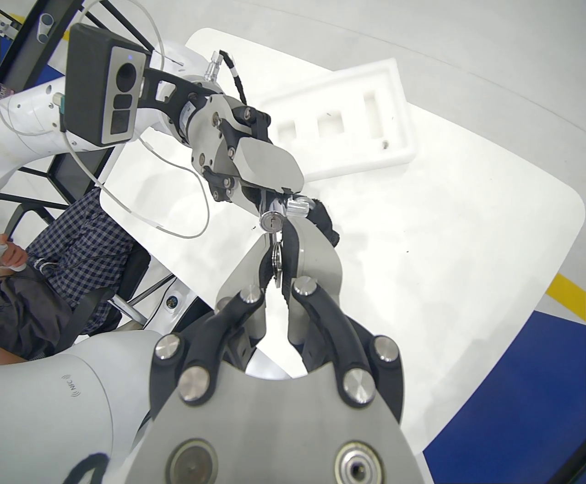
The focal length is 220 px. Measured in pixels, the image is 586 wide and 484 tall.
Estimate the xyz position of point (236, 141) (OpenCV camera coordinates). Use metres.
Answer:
(-0.041, -0.071, 0.171)

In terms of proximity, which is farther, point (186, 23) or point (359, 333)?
point (186, 23)

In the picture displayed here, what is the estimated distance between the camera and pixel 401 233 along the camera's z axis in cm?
42.5

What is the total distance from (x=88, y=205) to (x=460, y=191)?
1.03m

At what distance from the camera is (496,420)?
0.32m

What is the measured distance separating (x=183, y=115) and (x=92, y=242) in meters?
0.66

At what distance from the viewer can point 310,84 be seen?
0.44 m

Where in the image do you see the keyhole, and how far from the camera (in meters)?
(272, 221), 0.136 meters

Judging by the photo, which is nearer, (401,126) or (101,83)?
(101,83)

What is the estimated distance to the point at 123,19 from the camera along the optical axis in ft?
2.31

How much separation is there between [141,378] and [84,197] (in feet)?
2.20

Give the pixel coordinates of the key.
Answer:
(277,257)

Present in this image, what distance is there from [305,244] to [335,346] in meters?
0.04

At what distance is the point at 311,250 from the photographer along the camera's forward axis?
0.10m

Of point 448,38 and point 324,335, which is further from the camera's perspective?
point 448,38

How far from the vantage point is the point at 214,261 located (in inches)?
20.13

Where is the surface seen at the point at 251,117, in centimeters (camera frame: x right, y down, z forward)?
(-3.0, -9.3, 17.4)

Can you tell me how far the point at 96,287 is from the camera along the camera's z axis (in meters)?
0.65

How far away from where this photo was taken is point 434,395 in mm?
381
